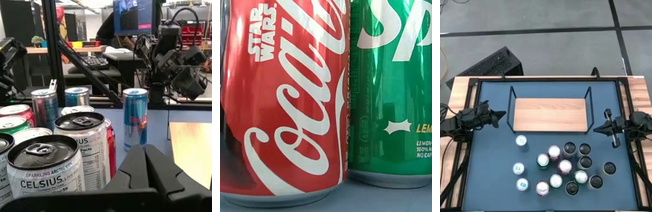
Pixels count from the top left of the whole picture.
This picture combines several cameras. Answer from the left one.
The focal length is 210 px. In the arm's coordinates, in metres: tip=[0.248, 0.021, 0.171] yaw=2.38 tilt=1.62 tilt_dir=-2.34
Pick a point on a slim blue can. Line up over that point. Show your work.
Slim blue can: at (135, 117)
Spot straight below the gripper: (146, 202)
Gap right in the picture ≈ 0.009 m (as if seen from straight overhead; perspective puts the point's pixel left of the landing spot)
Gap up in the picture ≈ 0.331 m
Picture right, in the arm's axes = (cos(yaw), sin(yaw)) = (cos(2.38), sin(2.38)) = (-0.724, 0.690)
Picture up, in the arm's axes = (-sin(yaw), cos(yaw)) = (-0.690, -0.724)
Move = gap right · picture right + gap up · picture up = 0.009 · (-0.724, 0.690) + 0.331 · (-0.690, -0.724) = (-0.235, -0.233) m
Goal = tip + move = (0.248, 0.021) + (-0.235, -0.233) = (0.013, -0.212) m
Length of the move = √((-0.235)² + (-0.233)²) = 0.331 m
Lined up before the move (within 0.02 m)? 0.331 ≥ 0.02, so no
